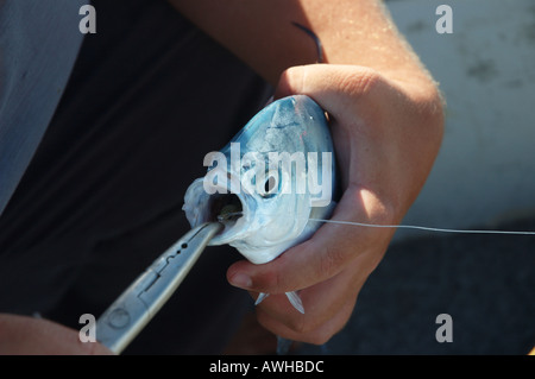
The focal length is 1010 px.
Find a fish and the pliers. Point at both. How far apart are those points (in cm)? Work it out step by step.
Fish: at (269, 183), depth ≈ 54.2 cm
Pliers: at (152, 289), depth ≈ 50.9 cm
Offset across the image ≈ 8.0 cm
Depth offset = 54.2 − 50.9 = 3.3 cm
Total distance = √(offset across the image² + depth offset²) = √(8.0² + 3.3²) = 8.7 cm
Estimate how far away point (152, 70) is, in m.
0.70
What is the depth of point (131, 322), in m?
0.49
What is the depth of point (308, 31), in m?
0.65
